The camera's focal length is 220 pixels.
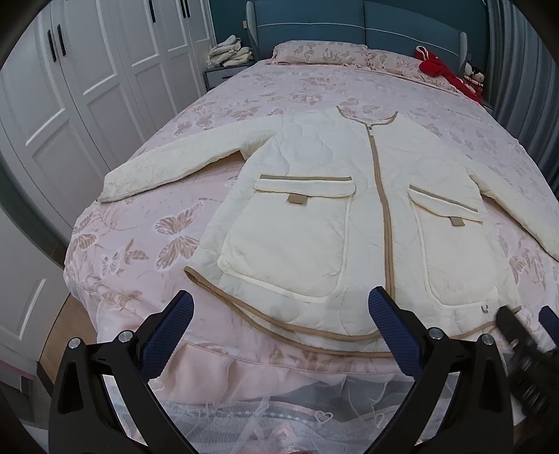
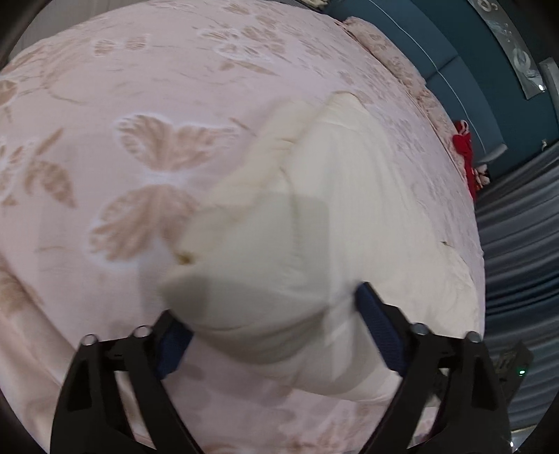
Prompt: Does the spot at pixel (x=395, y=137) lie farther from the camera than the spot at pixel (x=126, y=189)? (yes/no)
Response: yes

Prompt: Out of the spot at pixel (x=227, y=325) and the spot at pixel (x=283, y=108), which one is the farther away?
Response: spot at pixel (x=283, y=108)

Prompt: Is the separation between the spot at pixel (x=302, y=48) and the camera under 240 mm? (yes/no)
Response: no

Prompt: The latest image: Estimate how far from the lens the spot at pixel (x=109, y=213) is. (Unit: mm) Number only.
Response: 94

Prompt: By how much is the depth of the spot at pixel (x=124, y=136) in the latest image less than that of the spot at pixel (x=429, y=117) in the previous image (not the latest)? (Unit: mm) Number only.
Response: 460

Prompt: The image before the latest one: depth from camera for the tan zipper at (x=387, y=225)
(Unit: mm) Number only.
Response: 272

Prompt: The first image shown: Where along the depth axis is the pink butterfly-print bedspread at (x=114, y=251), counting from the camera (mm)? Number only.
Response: 304

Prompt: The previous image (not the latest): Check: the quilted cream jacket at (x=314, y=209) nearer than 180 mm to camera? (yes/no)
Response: no

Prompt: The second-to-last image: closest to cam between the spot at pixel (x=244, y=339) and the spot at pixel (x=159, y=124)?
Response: spot at pixel (x=244, y=339)

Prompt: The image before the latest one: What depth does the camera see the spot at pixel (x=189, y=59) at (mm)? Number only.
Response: 1275

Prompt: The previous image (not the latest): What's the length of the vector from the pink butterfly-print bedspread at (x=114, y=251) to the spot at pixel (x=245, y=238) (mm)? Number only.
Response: 256

